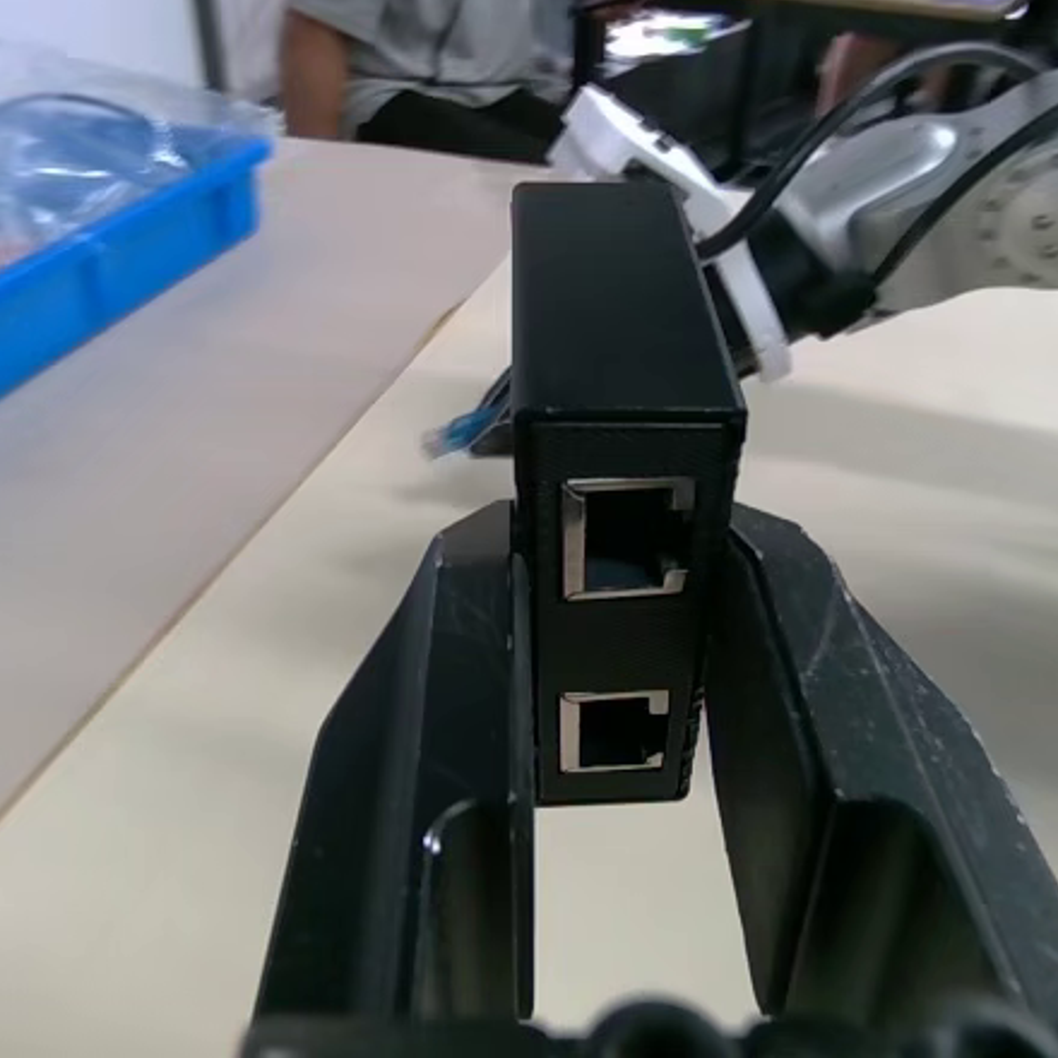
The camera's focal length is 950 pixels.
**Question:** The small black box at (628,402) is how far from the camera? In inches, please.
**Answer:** About 3.0 inches from the camera.

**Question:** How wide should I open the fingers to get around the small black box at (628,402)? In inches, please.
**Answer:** Approximately 0.7 inches.

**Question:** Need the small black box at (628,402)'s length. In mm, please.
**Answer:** It's about 68 millimeters long.

